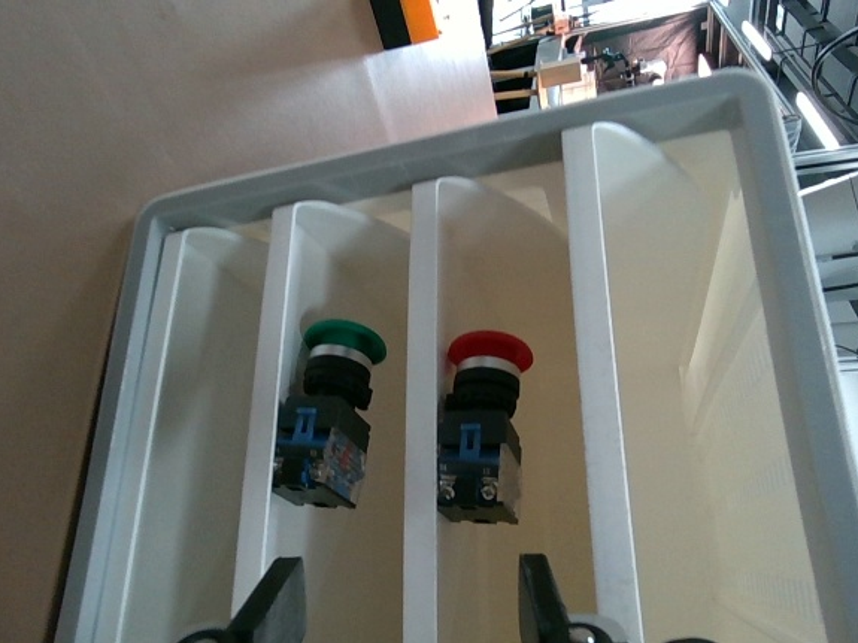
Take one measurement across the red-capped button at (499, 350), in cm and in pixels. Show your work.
Actual span ≈ 3.5 cm
Opposite edges: (452, 345), (532, 354)
Span in pixels = √((532 − 452)² + (354 − 345)²) = 81 px
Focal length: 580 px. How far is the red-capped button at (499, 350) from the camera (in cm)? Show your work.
Depth = focal length × actual span ÷ span in pixels = 580 × 3.5 ÷ 81 = 25.1 cm
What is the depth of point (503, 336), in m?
0.25
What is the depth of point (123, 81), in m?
0.29
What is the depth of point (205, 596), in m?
0.27
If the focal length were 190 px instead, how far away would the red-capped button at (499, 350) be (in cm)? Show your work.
Depth = focal length × actual span ÷ span in pixels = 190 × 3.5 ÷ 81 = 8.2 cm
